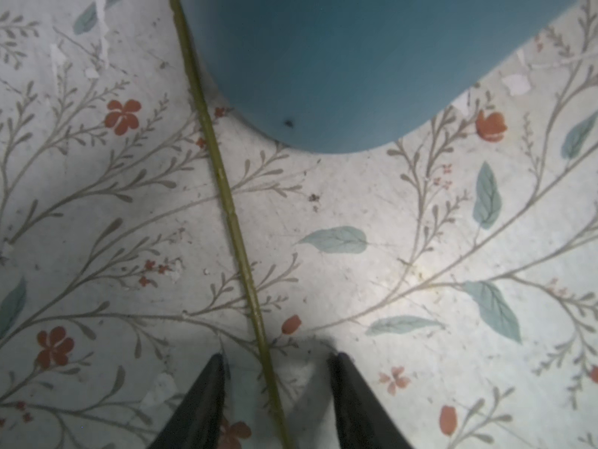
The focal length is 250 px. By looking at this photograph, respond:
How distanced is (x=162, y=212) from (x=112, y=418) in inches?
3.04

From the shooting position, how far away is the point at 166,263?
9.4cm

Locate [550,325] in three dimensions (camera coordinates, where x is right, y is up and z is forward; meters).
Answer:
(0.098, -0.037, 0.108)

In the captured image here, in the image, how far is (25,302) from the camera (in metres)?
0.088

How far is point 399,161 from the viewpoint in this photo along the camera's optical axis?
4.02 inches

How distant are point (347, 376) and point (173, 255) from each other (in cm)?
7.3

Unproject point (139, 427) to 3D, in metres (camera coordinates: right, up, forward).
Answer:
(-0.062, -0.074, 0.093)

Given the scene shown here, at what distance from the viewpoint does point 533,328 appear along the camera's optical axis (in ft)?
0.351

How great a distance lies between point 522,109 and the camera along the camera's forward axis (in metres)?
0.106

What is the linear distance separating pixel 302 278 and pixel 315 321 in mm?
17

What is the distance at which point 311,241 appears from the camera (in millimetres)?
99

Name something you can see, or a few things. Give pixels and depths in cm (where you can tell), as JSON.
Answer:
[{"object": "blue vase", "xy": [346, 70]}, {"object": "tablecloth", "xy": [424, 240], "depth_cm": 10.3}]

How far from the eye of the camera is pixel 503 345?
10.6 cm

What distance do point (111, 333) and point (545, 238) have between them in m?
0.173

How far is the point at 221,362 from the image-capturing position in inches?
3.46
